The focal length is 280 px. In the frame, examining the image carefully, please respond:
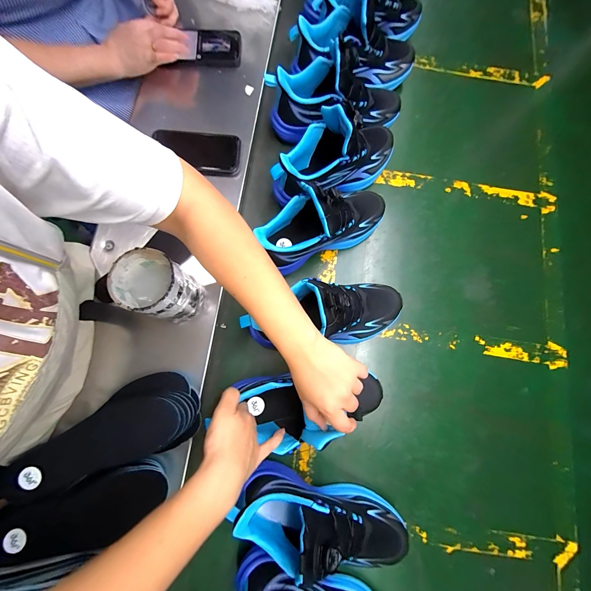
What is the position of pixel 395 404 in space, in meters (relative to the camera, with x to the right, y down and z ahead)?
(0.167, 0.182, 0.461)

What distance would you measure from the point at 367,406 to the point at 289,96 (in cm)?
51.5

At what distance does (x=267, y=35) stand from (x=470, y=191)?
54.4 cm

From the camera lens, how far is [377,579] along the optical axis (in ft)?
1.34

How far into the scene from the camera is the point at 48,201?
215mm

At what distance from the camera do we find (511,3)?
2.128ft

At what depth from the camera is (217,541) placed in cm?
46.6

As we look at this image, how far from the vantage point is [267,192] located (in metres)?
0.51

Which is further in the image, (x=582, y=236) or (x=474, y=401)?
(x=582, y=236)

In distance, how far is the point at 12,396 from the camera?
0.21 metres

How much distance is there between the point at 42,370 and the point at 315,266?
388mm

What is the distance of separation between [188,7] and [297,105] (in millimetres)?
454

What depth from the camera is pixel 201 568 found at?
1.448 feet

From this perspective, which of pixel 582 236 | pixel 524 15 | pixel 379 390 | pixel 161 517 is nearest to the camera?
pixel 161 517

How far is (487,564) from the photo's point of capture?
41.7cm

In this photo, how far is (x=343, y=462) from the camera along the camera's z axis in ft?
1.44

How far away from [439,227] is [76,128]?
550 millimetres

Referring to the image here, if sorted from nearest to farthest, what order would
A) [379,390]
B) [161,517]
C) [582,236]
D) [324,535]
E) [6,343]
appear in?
[6,343]
[161,517]
[324,535]
[379,390]
[582,236]

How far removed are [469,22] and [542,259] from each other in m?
0.61

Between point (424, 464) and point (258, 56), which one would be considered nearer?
point (424, 464)

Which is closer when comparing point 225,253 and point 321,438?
point 225,253

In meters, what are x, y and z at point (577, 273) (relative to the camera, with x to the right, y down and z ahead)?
(0.568, -0.045, 0.558)

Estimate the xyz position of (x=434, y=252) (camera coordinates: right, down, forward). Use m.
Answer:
(0.263, -0.082, 0.523)
